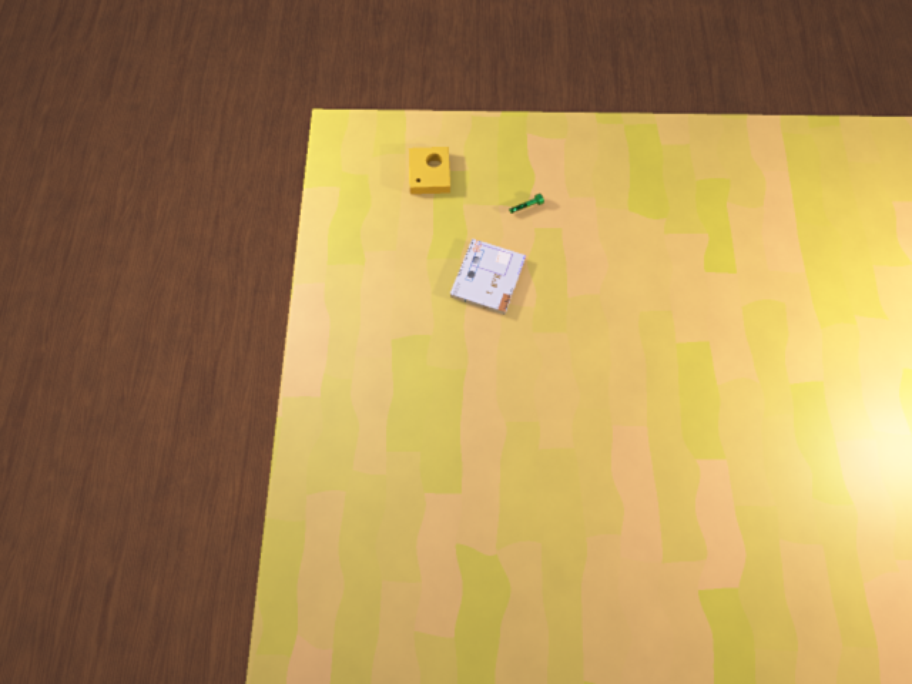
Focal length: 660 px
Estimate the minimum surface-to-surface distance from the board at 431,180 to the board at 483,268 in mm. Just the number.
81
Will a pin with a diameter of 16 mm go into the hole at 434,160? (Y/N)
Y.
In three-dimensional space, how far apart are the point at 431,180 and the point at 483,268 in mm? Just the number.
146
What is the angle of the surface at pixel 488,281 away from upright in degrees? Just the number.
90
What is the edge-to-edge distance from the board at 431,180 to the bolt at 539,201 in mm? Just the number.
83
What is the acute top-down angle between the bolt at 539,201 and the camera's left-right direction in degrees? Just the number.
25
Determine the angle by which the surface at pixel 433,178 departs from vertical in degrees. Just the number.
89
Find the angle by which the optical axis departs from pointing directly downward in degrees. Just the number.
21
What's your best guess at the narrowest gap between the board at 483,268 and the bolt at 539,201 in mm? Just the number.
54
